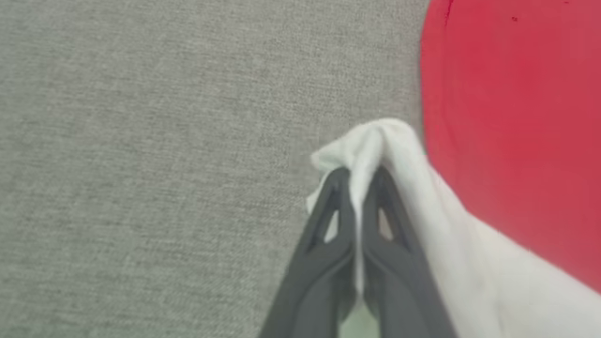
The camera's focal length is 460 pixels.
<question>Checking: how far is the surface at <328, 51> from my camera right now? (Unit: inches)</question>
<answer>8.1</answer>
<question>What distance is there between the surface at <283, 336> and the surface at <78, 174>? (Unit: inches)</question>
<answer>4.6</answer>
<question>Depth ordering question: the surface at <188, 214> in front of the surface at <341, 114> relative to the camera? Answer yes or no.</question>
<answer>yes</answer>
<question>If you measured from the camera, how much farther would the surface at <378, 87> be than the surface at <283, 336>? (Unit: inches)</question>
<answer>4.9</answer>
